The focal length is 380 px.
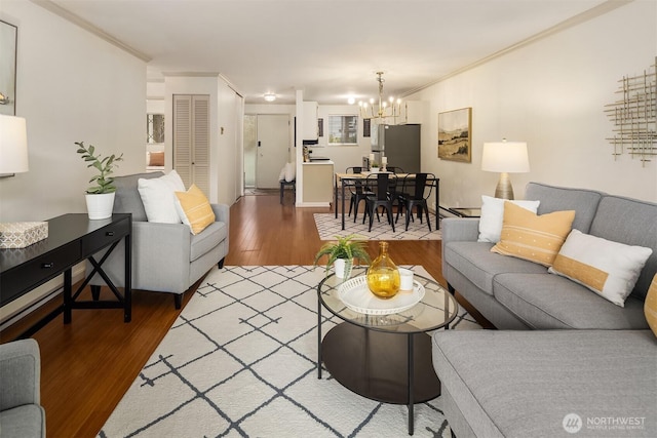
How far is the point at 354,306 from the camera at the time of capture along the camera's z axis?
1841mm

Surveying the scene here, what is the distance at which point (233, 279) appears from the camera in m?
3.58

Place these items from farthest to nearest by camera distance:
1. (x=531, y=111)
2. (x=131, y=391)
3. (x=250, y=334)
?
(x=531, y=111) → (x=250, y=334) → (x=131, y=391)

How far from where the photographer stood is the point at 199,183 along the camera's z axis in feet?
22.5

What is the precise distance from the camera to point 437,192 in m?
5.92

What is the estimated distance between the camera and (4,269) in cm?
147

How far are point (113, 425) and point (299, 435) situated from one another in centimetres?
80

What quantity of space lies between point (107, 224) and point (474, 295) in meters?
2.42

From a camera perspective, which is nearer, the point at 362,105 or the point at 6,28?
the point at 6,28

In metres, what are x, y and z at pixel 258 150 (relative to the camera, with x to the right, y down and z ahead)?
(-2.05, -2.00, 11.19)

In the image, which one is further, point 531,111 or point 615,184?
point 531,111

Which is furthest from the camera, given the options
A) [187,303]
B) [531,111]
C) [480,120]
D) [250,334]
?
[480,120]

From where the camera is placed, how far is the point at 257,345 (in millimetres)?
2365

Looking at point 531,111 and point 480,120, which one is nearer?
point 531,111

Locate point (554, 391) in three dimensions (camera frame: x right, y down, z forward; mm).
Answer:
(672, 512, 1141)

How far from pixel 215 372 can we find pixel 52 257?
97 cm

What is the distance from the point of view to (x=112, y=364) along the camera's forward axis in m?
2.13

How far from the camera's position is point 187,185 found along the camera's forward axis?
682 centimetres

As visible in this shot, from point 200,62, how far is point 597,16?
483 cm

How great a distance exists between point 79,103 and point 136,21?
0.97 metres

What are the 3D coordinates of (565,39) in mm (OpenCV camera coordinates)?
(2291, -1739, 3723)

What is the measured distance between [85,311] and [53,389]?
3.49 feet

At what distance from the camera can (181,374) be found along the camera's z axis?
204 cm
